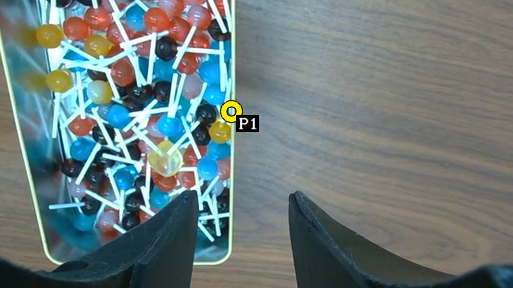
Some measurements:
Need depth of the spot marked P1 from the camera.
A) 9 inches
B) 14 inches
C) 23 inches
A) 9 inches
